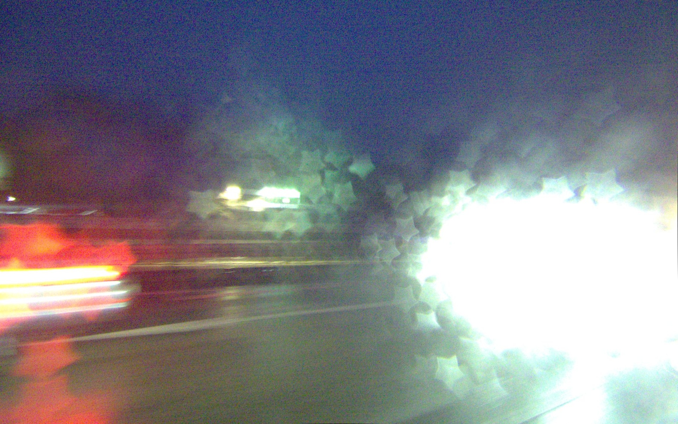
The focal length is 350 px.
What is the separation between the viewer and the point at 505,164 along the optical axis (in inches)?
1142

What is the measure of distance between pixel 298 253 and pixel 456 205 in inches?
1064

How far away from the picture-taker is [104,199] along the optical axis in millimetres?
20986

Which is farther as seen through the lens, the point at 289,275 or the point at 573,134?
the point at 573,134

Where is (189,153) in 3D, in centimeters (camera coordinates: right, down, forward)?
(-1048, -407, 2397)

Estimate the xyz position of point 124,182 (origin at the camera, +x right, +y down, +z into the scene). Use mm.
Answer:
(-13867, -1984, 22239)

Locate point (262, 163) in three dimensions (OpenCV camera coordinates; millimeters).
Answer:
(-5673, -3533, 24930)

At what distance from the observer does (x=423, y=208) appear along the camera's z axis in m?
35.0

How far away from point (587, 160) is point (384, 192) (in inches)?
571

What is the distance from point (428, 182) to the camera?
35021 millimetres

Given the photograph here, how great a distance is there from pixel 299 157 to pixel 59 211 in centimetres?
3163

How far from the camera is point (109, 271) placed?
3750 millimetres

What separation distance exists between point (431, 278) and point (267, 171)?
18.7 metres

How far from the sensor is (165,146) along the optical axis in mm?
22283

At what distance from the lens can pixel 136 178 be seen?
73.2 feet

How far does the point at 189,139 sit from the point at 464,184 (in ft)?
81.6

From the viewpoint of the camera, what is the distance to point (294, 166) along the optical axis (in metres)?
25.9

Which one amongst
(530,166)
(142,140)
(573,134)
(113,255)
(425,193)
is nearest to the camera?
(113,255)

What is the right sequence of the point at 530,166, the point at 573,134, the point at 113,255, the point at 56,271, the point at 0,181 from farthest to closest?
the point at 573,134, the point at 0,181, the point at 530,166, the point at 113,255, the point at 56,271

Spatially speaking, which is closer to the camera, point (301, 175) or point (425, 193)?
point (301, 175)

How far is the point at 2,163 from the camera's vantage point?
344 inches

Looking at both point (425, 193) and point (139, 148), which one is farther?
point (425, 193)

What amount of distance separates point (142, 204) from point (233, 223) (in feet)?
64.6
